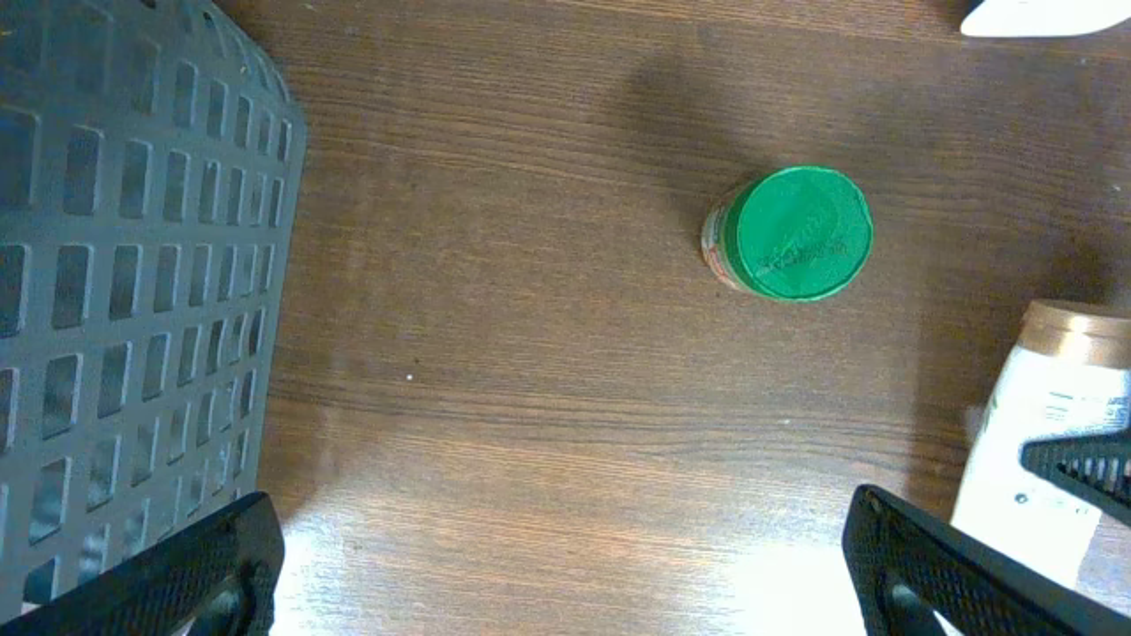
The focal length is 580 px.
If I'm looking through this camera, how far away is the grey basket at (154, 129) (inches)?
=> Maybe 8.2 in.
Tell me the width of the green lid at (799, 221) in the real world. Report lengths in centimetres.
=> I'd estimate 7.0 cm.
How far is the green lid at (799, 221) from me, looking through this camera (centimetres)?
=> Close to 27.7 cm.
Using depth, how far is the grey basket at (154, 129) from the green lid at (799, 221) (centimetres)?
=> Roughly 27.4 cm.
